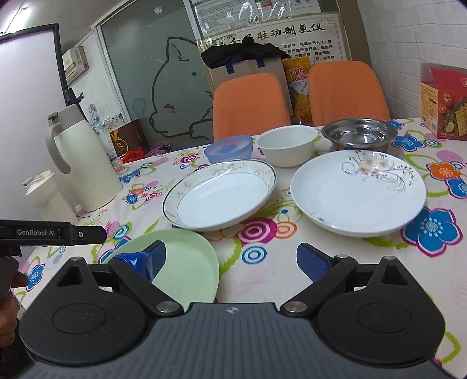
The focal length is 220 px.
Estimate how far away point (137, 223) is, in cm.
35.1
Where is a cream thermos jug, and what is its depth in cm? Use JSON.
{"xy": [76, 152], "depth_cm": 38.9}
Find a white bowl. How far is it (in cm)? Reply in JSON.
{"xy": [278, 141], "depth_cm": 42.0}
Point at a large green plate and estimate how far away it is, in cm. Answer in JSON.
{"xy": [188, 277], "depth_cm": 22.3}
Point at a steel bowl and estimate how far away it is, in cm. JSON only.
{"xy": [349, 133], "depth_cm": 36.9}
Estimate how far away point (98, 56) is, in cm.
139.5
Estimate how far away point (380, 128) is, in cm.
33.0
